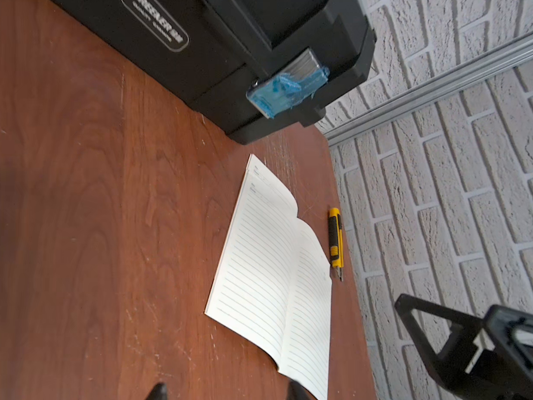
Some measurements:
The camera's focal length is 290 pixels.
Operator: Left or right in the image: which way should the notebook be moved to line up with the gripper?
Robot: Left.
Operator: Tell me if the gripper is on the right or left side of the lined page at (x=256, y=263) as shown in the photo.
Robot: Left.
